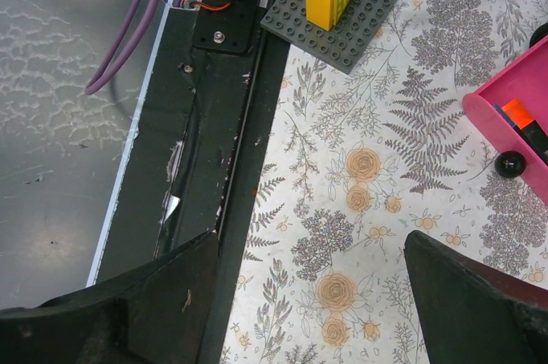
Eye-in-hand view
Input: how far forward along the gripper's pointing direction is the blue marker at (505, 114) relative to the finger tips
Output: approx. 9.0 in
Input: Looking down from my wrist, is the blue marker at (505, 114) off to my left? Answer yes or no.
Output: no
